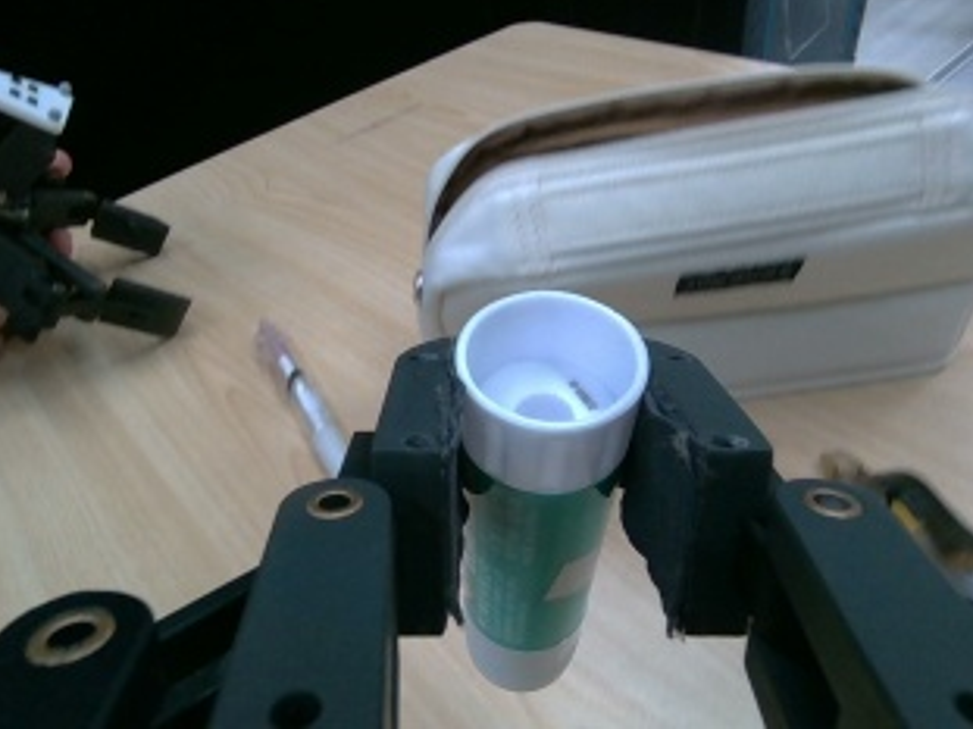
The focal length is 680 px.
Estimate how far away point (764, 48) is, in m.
1.501
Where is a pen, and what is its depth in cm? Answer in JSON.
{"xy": [273, 348], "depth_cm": 33.2}
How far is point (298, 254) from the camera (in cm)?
40.8
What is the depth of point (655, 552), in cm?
8.5
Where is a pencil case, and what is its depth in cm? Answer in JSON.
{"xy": [789, 211], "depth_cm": 20.2}
